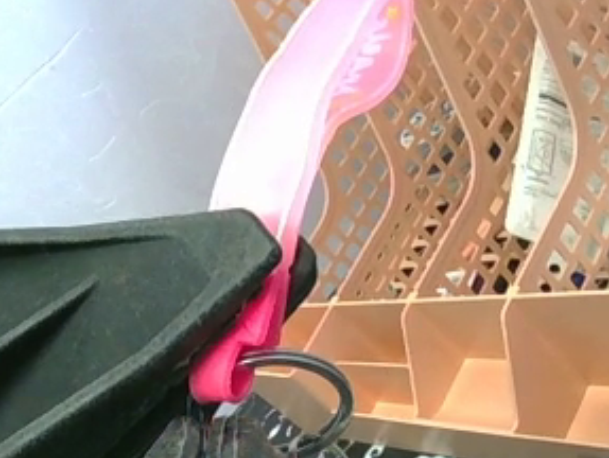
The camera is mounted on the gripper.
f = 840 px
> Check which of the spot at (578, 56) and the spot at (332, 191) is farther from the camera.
Farther: the spot at (332, 191)
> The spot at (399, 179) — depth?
It's about 0.650 meters away.
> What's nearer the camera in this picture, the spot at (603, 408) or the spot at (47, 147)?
That's the spot at (603, 408).
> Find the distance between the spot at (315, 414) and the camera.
Its depth is about 0.613 meters.
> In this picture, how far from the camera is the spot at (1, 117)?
0.681 meters, roughly.
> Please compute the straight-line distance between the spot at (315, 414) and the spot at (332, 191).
~0.191 meters
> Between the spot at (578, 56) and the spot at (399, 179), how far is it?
Roughly 0.168 meters in a straight line.
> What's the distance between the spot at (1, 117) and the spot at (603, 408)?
Straight line: 0.503 meters.
